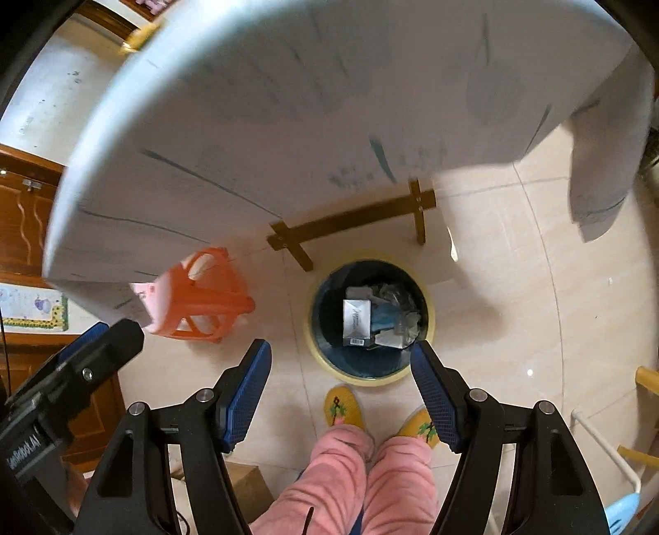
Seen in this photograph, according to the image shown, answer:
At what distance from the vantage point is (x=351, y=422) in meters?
0.62

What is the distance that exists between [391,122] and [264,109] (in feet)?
0.23

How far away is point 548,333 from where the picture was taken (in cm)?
54.6

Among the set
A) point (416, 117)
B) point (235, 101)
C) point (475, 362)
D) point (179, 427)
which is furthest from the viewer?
point (475, 362)

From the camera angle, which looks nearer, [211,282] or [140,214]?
[140,214]

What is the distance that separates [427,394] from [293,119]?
14.8 cm

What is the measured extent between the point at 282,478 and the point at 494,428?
1.04m

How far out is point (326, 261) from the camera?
2.622 ft

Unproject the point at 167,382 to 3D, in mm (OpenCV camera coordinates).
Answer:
(-894, 527, 1000)

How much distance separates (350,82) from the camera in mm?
89

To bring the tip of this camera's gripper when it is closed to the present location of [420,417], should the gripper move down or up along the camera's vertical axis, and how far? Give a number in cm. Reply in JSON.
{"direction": "down", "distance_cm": 33.7}

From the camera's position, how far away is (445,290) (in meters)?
0.67

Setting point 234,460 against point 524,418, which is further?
point 234,460

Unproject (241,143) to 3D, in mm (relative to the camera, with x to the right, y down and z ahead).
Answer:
(-54, -75, 116)

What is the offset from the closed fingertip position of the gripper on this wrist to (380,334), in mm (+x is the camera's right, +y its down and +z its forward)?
(93, 91, 449)

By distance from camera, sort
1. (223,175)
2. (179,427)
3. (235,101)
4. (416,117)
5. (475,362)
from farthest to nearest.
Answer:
(475,362), (223,175), (416,117), (235,101), (179,427)

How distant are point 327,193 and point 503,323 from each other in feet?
2.13

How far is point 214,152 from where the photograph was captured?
0.12m

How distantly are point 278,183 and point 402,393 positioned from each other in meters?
0.67

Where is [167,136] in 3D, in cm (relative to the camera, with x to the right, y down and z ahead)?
(-8.9, -7.5, 9.1)

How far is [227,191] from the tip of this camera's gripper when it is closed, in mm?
133

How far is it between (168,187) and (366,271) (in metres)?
0.49

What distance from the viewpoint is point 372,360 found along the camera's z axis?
0.55 metres

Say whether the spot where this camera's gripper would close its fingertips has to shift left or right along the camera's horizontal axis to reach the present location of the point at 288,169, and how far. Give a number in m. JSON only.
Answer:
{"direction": "left", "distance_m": 0.035}

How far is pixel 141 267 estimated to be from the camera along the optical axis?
0.825 feet

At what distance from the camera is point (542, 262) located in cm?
57.5

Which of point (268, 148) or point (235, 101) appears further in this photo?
point (268, 148)
